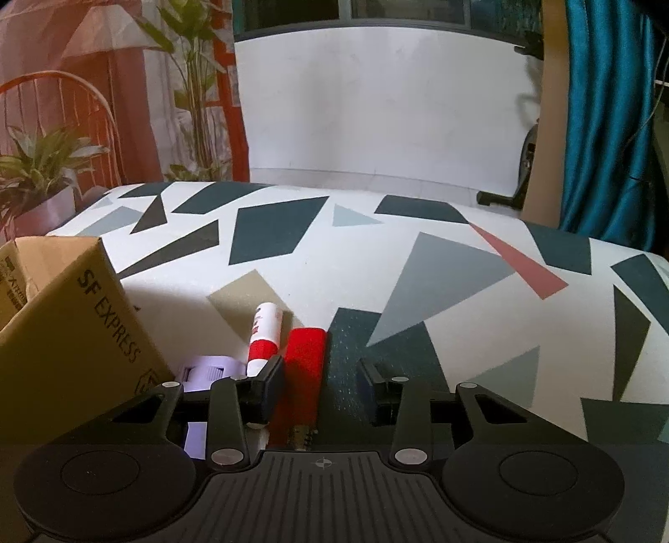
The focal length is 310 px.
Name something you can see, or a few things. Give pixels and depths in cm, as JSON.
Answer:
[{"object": "white-and-red tube", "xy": [264, 333], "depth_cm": 18.4}, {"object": "red lighter", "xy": [306, 364], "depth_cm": 17.6}, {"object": "box", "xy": [83, 326], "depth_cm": 10.2}]

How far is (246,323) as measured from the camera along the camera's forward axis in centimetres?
21.6

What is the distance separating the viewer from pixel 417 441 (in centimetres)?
6.2

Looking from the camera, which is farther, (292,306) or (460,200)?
(460,200)

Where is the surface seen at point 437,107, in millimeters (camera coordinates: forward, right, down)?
(1522, 669, -1096)

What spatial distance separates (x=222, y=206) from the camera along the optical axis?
37.8 centimetres

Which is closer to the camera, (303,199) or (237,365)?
(237,365)

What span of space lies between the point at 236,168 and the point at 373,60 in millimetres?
1251

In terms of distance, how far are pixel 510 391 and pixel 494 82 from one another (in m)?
1.905

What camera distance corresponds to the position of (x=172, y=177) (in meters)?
0.710

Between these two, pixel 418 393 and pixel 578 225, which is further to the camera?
pixel 578 225

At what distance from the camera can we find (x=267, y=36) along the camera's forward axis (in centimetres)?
152.9

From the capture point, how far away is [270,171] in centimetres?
211.5

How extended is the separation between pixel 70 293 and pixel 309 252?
211 mm

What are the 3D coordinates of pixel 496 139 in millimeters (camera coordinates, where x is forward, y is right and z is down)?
(1493, 1029, -920)

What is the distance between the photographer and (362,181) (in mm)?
1828

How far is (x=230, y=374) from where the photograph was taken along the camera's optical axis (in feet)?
0.517

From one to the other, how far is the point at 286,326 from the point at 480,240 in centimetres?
21.7
